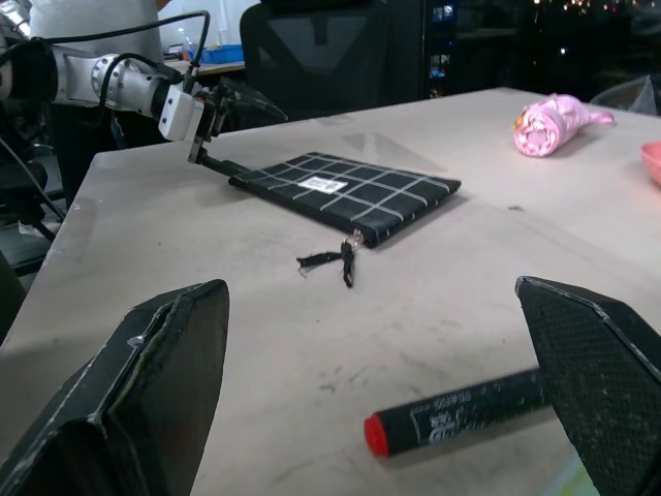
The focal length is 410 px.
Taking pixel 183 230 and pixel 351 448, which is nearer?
pixel 351 448

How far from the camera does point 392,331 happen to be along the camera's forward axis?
24.3cm

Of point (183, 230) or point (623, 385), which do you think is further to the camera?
point (183, 230)

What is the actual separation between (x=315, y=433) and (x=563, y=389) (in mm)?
130

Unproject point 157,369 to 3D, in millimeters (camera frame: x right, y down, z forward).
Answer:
(-26, 19, 63)

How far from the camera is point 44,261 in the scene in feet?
1.192

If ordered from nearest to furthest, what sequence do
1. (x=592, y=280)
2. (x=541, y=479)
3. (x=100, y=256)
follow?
1. (x=541, y=479)
2. (x=592, y=280)
3. (x=100, y=256)

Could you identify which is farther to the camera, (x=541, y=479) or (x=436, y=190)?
(x=436, y=190)

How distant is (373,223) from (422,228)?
47mm

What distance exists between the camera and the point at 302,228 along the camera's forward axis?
0.369 metres

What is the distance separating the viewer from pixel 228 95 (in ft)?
1.404

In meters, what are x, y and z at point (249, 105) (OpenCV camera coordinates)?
(-0.080, -0.153, 0.437)

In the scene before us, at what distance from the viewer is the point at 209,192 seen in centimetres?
46.7

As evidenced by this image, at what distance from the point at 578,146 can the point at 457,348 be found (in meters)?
0.418

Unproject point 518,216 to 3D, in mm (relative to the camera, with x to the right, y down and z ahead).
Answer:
(170, -28, 354)

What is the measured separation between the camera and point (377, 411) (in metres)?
0.179

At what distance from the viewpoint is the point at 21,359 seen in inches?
9.92

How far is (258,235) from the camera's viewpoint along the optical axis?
14.42 inches

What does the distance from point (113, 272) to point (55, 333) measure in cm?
7.3

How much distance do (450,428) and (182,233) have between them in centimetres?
29.7

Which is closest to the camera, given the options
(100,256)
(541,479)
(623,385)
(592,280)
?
(623,385)

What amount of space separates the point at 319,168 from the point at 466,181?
16.2cm

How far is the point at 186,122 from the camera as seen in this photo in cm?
41.8
